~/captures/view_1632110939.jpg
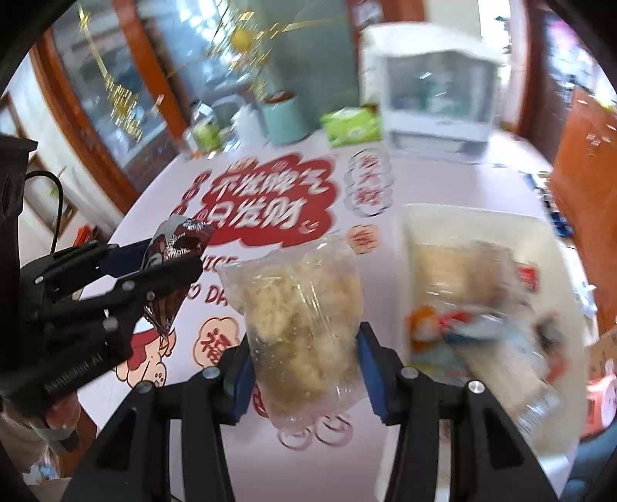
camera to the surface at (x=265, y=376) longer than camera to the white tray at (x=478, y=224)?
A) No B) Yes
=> A) No
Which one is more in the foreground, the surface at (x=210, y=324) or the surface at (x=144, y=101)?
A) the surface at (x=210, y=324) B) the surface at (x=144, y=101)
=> A) the surface at (x=210, y=324)
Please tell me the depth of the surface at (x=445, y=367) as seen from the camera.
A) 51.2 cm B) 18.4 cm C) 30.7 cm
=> B) 18.4 cm
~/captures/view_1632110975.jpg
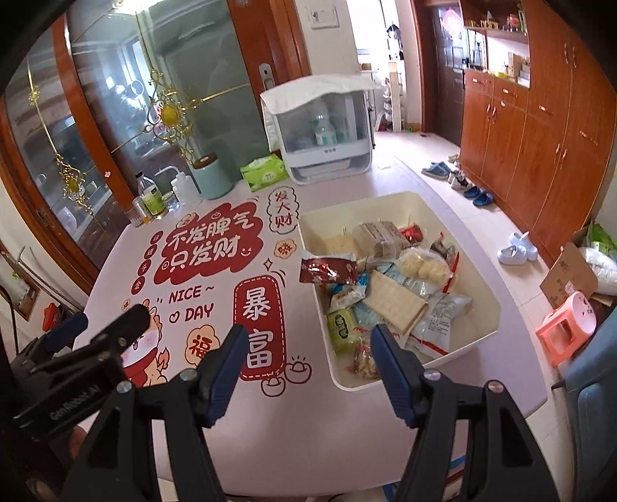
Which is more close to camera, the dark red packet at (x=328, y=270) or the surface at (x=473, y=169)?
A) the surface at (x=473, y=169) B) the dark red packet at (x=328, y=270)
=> B) the dark red packet at (x=328, y=270)
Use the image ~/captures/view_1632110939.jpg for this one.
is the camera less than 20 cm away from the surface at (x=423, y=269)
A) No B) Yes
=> A) No
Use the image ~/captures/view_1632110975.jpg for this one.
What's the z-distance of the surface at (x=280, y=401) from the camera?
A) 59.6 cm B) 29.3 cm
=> B) 29.3 cm
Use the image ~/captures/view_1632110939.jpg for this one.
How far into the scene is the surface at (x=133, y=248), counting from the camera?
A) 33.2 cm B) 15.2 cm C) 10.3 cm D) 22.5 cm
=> C) 10.3 cm
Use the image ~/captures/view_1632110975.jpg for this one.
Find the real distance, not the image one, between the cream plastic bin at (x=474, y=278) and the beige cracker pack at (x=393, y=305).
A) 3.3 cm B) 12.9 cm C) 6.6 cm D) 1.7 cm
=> B) 12.9 cm
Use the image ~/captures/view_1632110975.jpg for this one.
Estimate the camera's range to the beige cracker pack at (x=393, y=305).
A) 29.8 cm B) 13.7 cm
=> A) 29.8 cm
